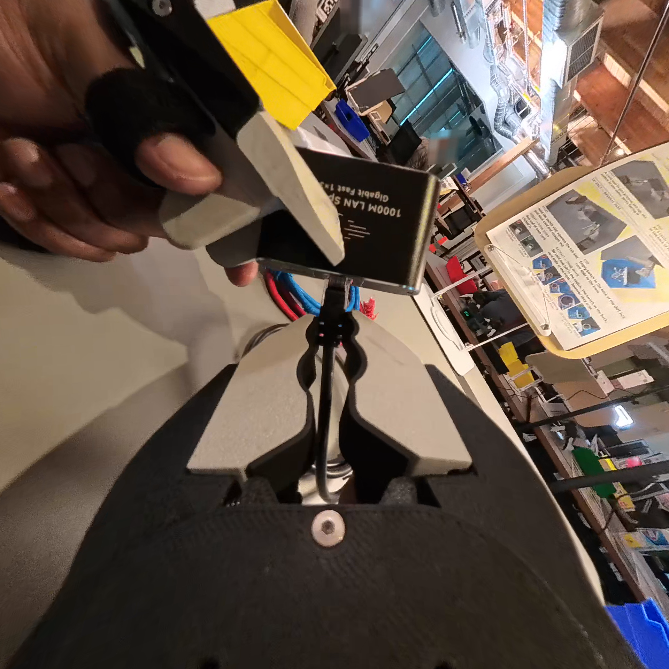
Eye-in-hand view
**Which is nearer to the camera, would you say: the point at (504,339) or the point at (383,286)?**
The point at (383,286) is nearer the lens.

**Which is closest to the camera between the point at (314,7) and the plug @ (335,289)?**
That's the plug @ (335,289).

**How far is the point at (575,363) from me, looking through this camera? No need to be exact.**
Looks like 1.54 m.

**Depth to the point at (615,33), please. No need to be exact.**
Close to 3.20 m.

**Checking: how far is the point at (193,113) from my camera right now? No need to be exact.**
Maybe 0.09 m.

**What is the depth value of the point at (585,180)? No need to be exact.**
0.54 m or so.

